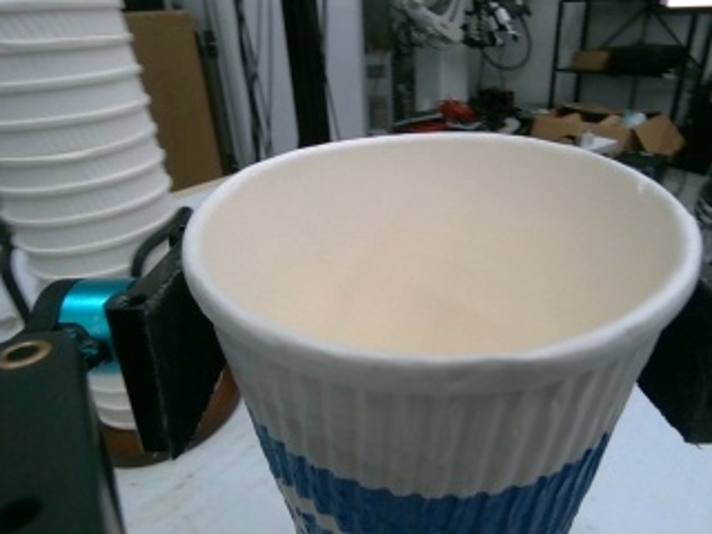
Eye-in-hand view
range to the spot at <664, 65>: 249 cm
line length the spot at <690, 141> to the spot at <281, 212>: 289 cm
nearer item, the spot at <281, 212> vs the spot at <132, 483>: The spot at <281, 212>
